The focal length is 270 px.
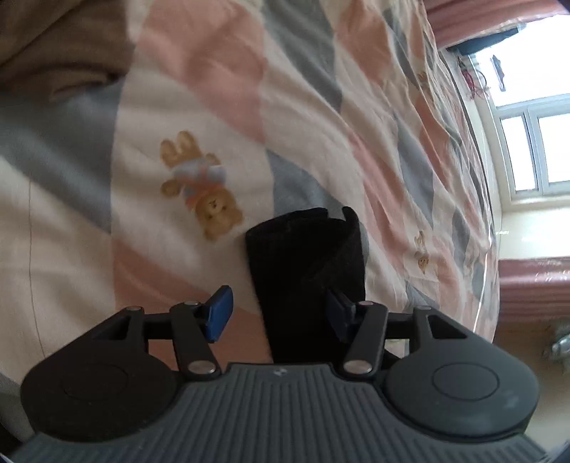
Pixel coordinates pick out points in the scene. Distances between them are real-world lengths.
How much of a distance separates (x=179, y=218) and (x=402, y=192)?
10.33 inches

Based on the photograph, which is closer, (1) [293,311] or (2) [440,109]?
(1) [293,311]

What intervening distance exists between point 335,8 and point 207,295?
1.152 feet

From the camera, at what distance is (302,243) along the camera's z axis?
0.558 feet

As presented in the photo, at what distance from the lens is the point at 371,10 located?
0.27 meters

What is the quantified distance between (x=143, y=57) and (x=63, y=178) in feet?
0.30

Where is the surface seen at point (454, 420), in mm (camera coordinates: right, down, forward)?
(37, 40, 36)

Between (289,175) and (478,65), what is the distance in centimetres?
194.9

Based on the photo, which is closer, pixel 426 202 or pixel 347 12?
pixel 347 12

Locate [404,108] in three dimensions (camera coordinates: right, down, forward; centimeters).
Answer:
(18.5, -17.8, 33.5)

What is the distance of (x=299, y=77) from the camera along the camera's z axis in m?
0.21

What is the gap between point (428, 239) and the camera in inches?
13.42

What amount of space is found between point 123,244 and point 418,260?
12.98 inches

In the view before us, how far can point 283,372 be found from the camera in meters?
0.06

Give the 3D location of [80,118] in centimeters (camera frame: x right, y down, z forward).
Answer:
(-11.2, -6.2, 11.1)

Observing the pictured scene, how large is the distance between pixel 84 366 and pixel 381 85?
0.40 metres

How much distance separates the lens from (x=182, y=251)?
5.66 inches

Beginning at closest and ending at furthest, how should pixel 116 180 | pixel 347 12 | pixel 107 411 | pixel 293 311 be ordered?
pixel 107 411 < pixel 116 180 < pixel 293 311 < pixel 347 12

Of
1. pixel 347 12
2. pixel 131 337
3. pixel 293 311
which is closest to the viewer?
pixel 131 337

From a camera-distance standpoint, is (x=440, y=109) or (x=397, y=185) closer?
(x=397, y=185)

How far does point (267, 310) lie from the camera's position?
165 millimetres

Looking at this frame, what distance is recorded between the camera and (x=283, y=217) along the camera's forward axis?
178mm

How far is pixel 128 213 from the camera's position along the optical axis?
12.9 cm
